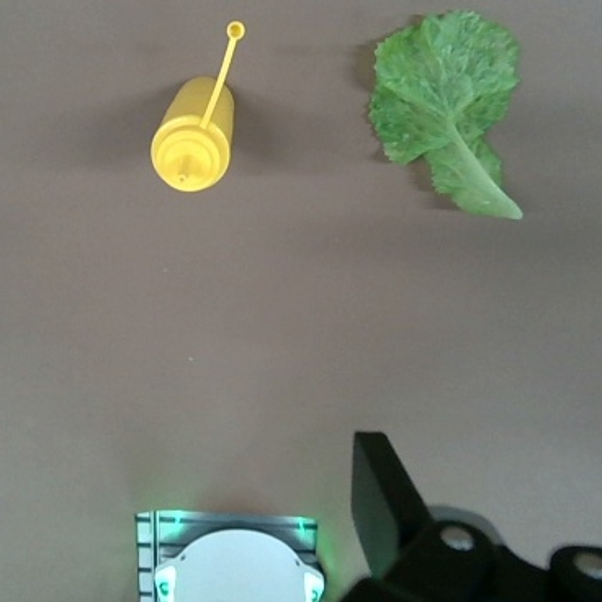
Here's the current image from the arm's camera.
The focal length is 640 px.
**how much do i slide the jaws over and up or down so they're lined up on the leaf**
0.187 metres to the right / 0.130 metres up

**how much do i slide the jaws over and up or down so they're lined up on the yellow squeeze bottle**
0.001 metres to the right / 0.082 metres up

**Along the tool's pointing axis, how far past the tip is the yellow squeeze bottle?**
0.211 metres

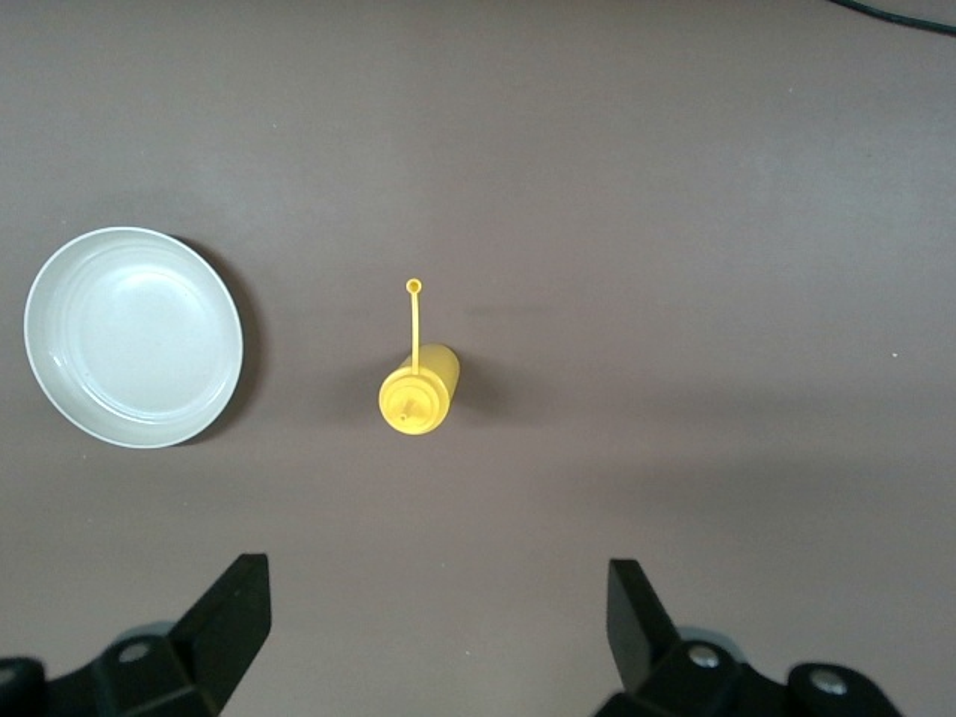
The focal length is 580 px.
**how much do i slide the jaws over and up or down so they're lined up on the yellow squeeze bottle**
0.030 metres to the left / 0.013 metres up

**Along the tool's pointing axis, how far past the tip is the yellow squeeze bottle?**
0.219 metres

